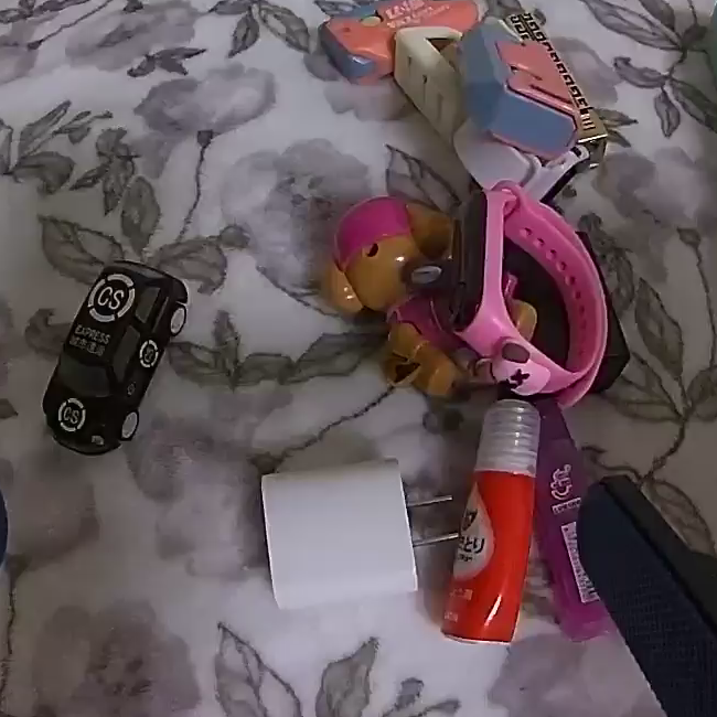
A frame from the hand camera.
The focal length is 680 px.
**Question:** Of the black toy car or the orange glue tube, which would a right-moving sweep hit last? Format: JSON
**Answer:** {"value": "the orange glue tube"}

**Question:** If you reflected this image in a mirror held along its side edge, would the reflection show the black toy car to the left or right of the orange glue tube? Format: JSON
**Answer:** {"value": "right"}

